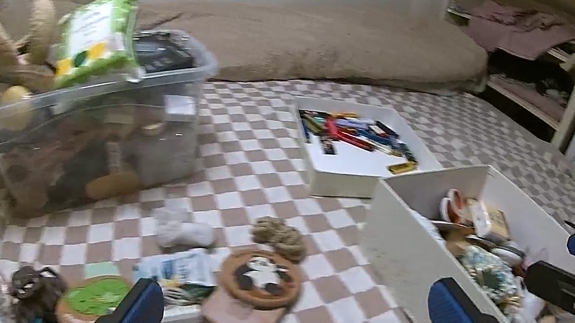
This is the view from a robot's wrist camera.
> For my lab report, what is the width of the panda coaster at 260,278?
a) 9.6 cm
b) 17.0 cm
a) 9.6 cm
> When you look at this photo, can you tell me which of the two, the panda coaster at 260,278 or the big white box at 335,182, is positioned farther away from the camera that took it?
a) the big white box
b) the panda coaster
a) the big white box
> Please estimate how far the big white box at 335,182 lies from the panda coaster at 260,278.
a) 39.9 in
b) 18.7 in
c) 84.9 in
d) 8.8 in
d) 8.8 in
